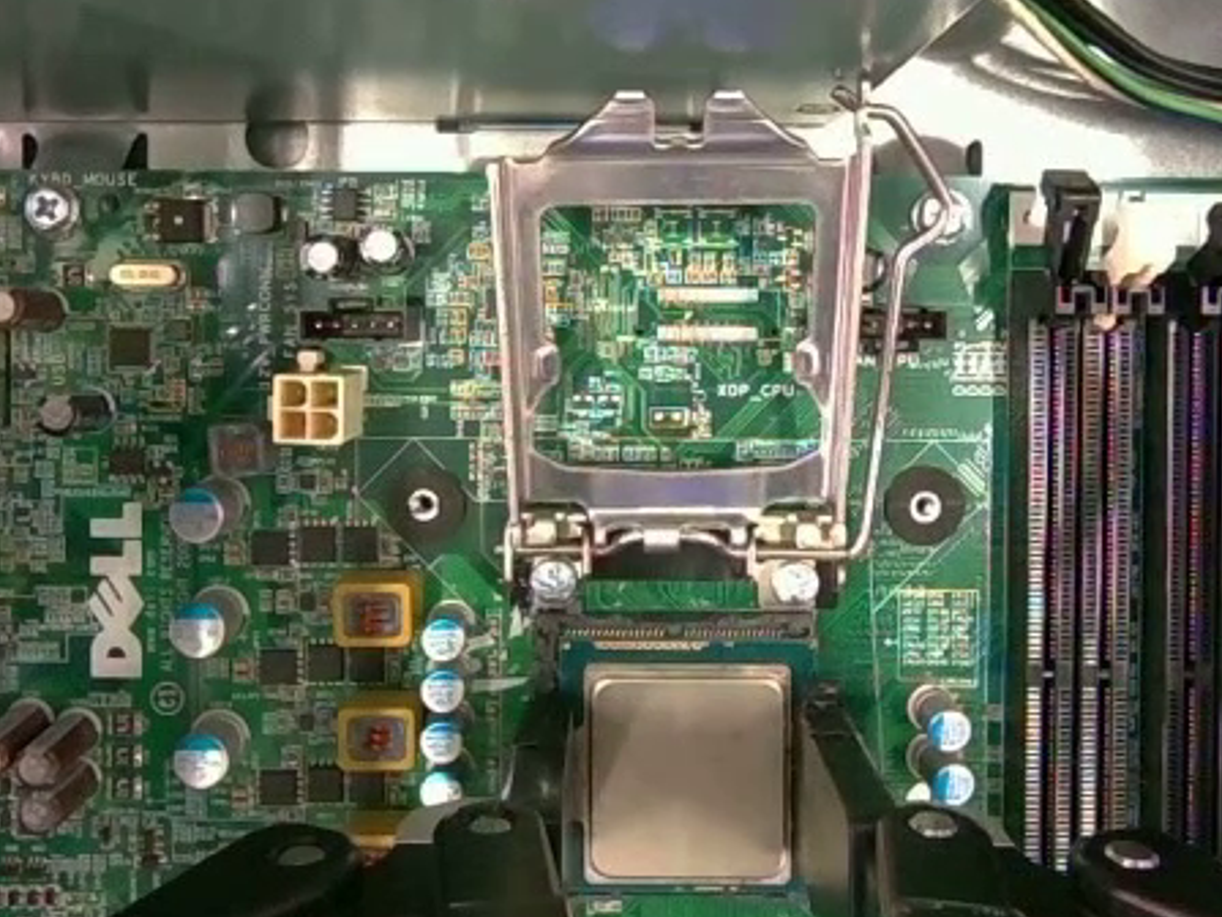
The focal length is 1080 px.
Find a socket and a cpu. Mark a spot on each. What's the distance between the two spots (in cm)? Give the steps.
Socket: at (677, 626), depth ≈ 15.8 cm
Cpu: at (683, 784), depth ≈ 15.5 cm
Difference across the image ≈ 2.2 cm
Depth difference = 15.8 - 15.5 = 0.3 cm
Total distance = √(difference across the image² + depth difference²) = √(2.2² + 0.3²) = 2.2 cm
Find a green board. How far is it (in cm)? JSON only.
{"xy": [950, 639], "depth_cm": 16.2}
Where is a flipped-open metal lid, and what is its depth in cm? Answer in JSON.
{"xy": [527, 339], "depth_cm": 14.8}
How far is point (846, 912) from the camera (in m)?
0.113
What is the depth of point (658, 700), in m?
0.155
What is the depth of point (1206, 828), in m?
0.156
